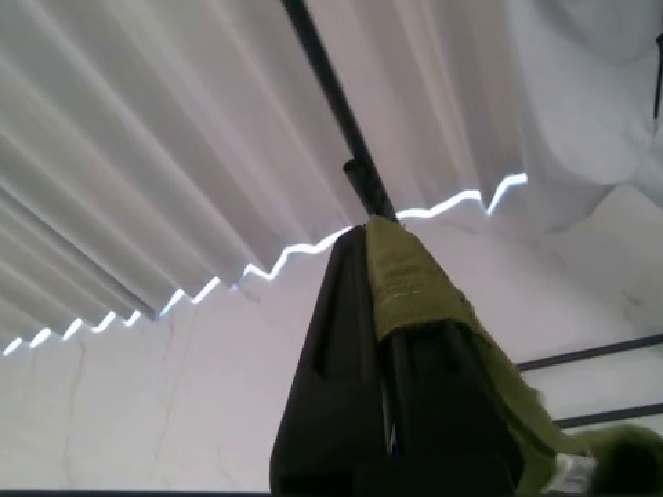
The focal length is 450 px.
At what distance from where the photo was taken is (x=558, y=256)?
1178 millimetres

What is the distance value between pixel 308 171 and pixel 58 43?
28.54 inches

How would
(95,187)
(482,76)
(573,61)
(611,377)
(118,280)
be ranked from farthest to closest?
1. (118,280)
2. (95,187)
3. (482,76)
4. (611,377)
5. (573,61)

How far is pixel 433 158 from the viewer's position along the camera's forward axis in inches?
53.02

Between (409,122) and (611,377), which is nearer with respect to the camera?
(611,377)

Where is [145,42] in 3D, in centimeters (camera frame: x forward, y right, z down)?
(110.4, -46.3, -51.5)

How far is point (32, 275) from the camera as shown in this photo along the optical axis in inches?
63.90

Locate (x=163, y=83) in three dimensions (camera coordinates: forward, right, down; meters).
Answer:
(1.188, -0.449, -0.442)

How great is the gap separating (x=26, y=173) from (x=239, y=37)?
30.71 inches

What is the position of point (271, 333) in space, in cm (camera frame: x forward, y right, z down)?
(142.9, -19.3, 27.2)

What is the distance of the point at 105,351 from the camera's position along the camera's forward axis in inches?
67.28

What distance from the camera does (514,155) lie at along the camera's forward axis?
132.6 centimetres

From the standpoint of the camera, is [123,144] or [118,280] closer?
[123,144]

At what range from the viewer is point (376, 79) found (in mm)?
1182

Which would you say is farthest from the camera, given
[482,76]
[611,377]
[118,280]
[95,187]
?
[118,280]

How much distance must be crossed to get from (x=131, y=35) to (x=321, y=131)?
537mm

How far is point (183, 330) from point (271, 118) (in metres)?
0.836

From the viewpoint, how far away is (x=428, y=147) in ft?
4.333

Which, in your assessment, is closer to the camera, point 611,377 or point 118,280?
point 611,377

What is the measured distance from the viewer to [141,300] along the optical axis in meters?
1.696

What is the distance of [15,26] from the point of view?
104.7 centimetres

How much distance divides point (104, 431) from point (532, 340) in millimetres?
1327

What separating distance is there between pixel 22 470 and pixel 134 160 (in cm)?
110.6
